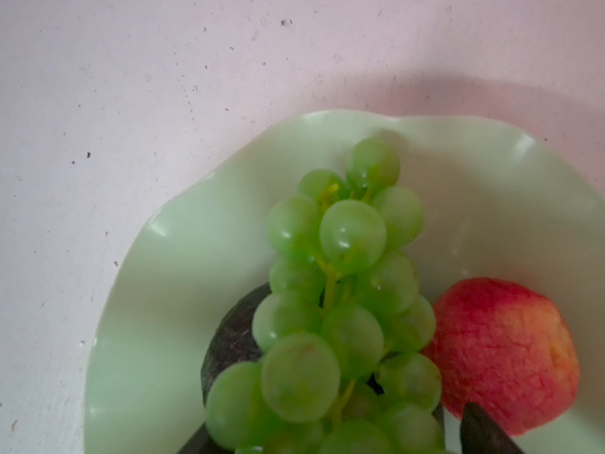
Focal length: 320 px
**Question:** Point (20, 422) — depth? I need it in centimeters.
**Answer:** 22.2cm

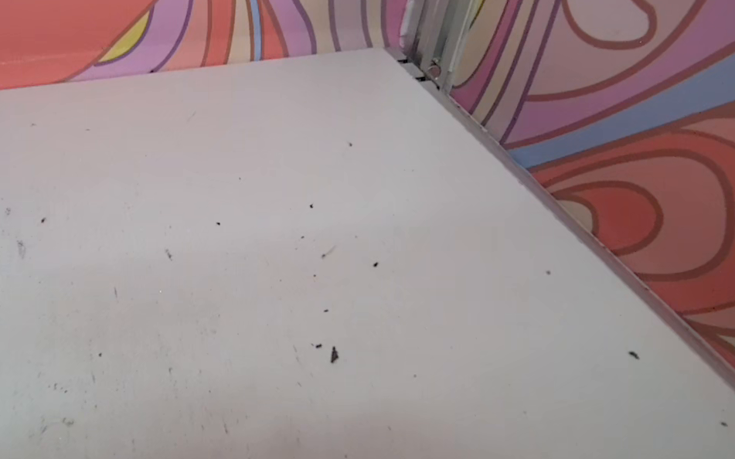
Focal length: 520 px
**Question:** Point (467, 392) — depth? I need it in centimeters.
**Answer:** 21.8cm

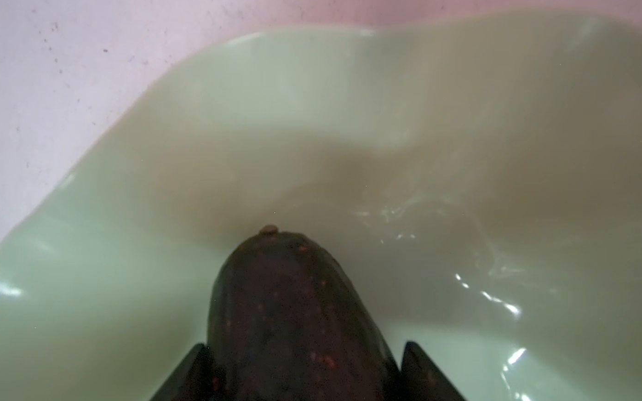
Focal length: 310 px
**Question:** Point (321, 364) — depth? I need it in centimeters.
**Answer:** 6.9cm

